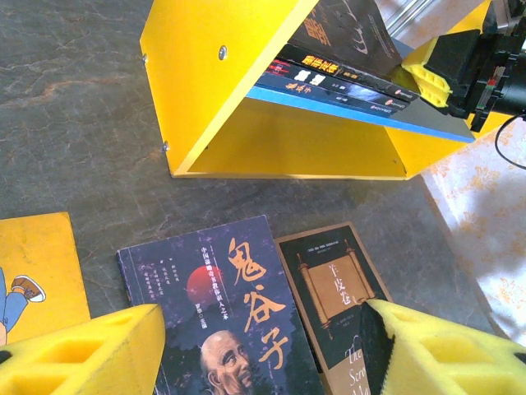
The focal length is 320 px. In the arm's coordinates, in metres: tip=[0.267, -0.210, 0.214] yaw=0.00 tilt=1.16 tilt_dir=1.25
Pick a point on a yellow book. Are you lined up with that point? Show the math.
Yellow book: at (43, 295)
Going straight down, the gripper lands at: (102, 376)
Offset right in the picture ≈ -0.055 m
Offset up in the picture ≈ 0.045 m
Picture right, in the arm's axes = (cos(yaw), sin(yaw)) = (cos(0.00), sin(0.00)) = (1.000, 0.000)
Picture up, in the arm's axes = (-sin(yaw), cos(yaw)) = (0.000, 1.000)
Move = offset right × picture right + offset up × picture up = -0.055 × (1.000, 0.000) + 0.045 × (0.000, 1.000) = (-0.055, 0.045) m
Goal = tip + move = (0.267, -0.210) + (-0.055, 0.045) = (0.212, -0.165) m
Distance to move = √((-0.055)² + 0.045²) = 0.071 m
Lined up (within 0.02 m)? 0.071 ≥ 0.02, so no
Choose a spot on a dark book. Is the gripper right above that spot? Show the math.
Dark book: at (236, 341)
Going straight down, the gripper lands at: (102, 376)
Offset right in the picture ≈ 0.100 m
Offset up in the picture ≈ 0.032 m
Picture right, in the arm's axes = (cos(yaw), sin(yaw)) = (cos(0.00), sin(0.00)) = (1.000, 0.000)
Picture up, in the arm's axes = (-sin(yaw), cos(yaw)) = (0.000, 1.000)
Move = offset right × picture right + offset up × picture up = 0.100 × (1.000, 0.000) + 0.032 × (0.000, 1.000) = (0.100, 0.032) m
Goal = tip + move = (0.267, -0.210) + (0.100, 0.032) = (0.367, -0.178) m
Distance to move = √(0.100² + 0.032²) = 0.105 m
Lined up (within 0.02 m)? 0.105 ≥ 0.02, so no
